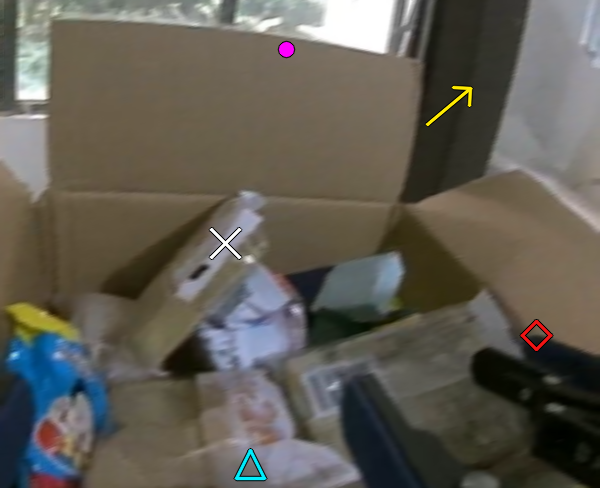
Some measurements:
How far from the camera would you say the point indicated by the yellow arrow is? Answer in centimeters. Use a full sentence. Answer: From the lens, the point indicated by the yellow arrow is about 36.5 cm away.
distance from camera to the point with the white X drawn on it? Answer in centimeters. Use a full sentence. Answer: The scene depth at the point with the white X drawn on it is 21.7 cm.
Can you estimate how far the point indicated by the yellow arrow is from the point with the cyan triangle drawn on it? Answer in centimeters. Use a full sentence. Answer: In the real scene, the point with the cyan triangle drawn on it and the point indicated by the yellow arrow are separated by 32.4 cm, point to point.
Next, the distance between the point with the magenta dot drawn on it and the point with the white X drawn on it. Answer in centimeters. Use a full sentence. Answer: The distance of the point with the magenta dot drawn on it from the point with the white X drawn on it is about 15.9 cm.
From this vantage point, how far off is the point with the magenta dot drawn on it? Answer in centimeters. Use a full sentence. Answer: The distance between the lens and the point with the magenta dot drawn on it is 31.1 cm.
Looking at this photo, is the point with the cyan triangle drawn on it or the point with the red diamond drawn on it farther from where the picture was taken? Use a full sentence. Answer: Comparing how far the point with the cyan triangle drawn on it and the point with the red diamond drawn on it are from the camera, the farther is the point with the red diamond drawn on it.
